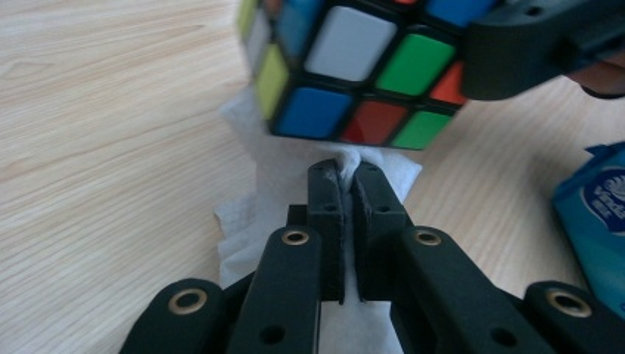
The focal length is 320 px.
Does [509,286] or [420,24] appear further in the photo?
[509,286]

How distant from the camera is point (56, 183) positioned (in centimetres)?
12.7

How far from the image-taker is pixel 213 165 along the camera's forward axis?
0.151 meters

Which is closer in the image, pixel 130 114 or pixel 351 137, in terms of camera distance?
pixel 351 137

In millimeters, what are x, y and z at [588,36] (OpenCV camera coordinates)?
(58, -30, 67)

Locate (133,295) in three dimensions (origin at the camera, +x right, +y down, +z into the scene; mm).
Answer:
(-63, 41, 111)

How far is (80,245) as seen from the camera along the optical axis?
116mm

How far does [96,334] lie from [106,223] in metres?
0.040

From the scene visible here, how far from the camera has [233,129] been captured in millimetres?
168

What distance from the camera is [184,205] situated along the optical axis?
136mm

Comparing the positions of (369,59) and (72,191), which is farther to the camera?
(72,191)

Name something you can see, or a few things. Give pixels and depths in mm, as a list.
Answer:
- crumpled white wipe (295, 183): 107 mm

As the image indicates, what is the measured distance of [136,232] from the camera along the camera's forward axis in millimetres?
124

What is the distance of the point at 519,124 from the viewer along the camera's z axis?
0.793ft

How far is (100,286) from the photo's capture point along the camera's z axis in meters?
0.110

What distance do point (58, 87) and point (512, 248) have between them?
24.4 cm

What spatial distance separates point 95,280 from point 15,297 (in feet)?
0.071

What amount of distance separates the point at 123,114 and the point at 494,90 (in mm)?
158
